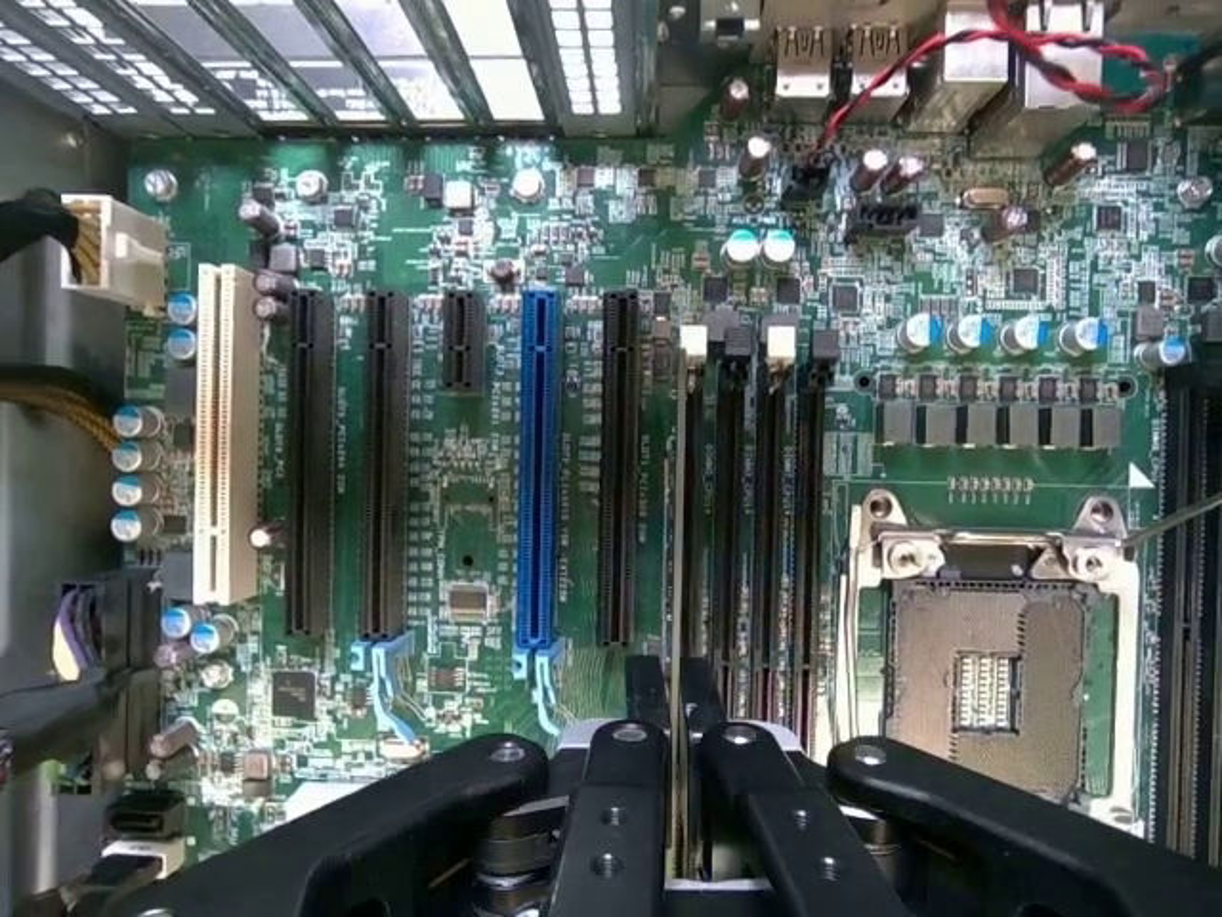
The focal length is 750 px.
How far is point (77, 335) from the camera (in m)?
0.195
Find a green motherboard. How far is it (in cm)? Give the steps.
Location: (461, 537)
Endpoints: (259, 488), (1158, 464)
Apparent size = sqrt((1158 - 259)^2 + (488 - 464)^2) = 899 px
Real size ≈ 23.7 cm
Distance = focal length * real size / apparent size = 750 * 23.7 / 899 = 19.8 cm
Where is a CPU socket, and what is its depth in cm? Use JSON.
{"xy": [995, 660], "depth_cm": 19.3}
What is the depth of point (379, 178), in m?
0.201
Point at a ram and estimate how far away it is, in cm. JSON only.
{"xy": [678, 574], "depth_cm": 19.3}
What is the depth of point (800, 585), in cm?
19.3
